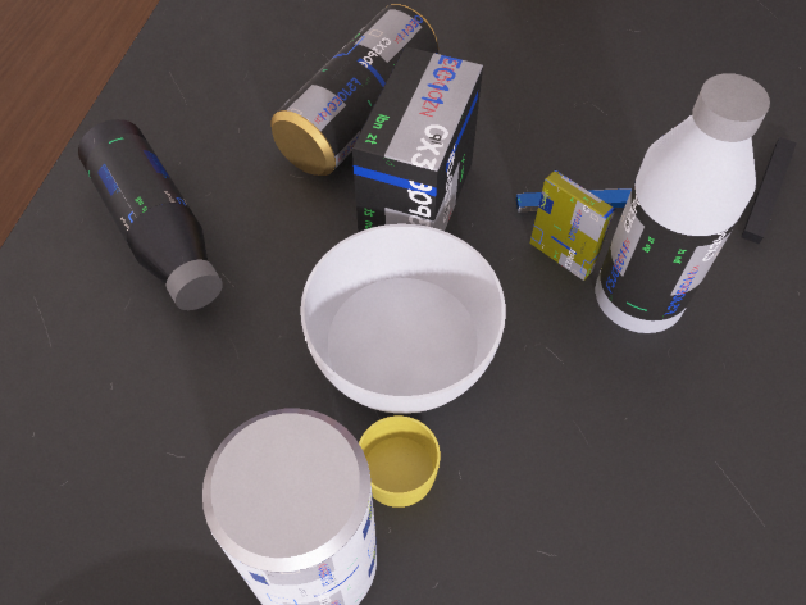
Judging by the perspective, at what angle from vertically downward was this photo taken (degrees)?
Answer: 31
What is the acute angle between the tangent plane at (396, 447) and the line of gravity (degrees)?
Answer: 90
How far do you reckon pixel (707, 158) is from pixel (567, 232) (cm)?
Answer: 12.3
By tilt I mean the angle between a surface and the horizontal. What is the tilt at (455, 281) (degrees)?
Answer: 68
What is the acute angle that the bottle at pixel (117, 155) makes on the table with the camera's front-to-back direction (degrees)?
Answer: 33
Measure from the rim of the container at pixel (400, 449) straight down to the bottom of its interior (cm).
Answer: 2.3
